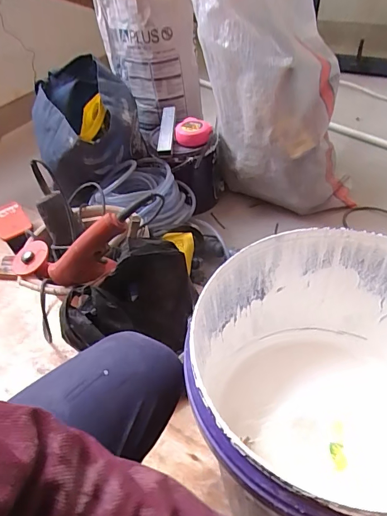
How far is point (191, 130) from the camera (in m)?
1.01
